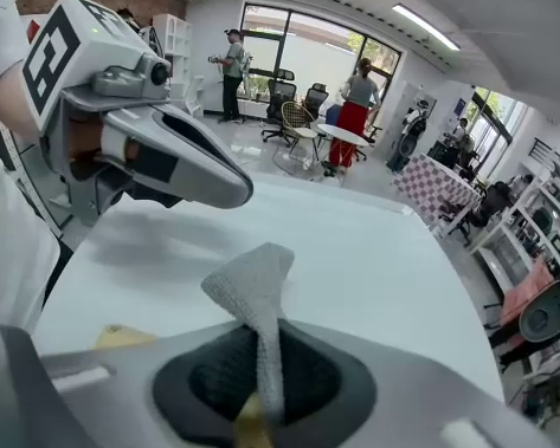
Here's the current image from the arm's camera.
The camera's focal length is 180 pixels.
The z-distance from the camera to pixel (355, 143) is 57.1in.
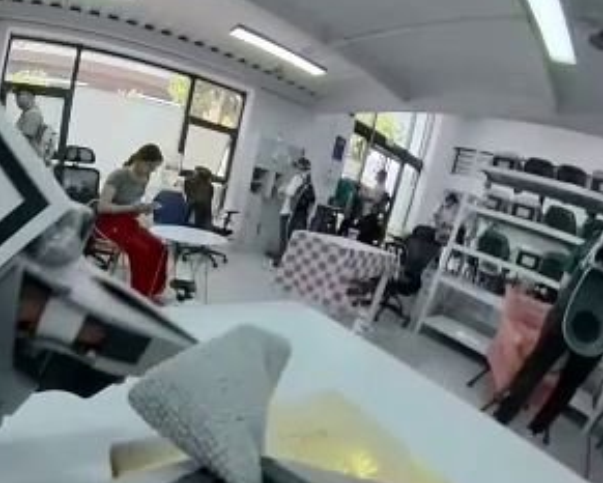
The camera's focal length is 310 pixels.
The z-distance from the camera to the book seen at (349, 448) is 8.7in.
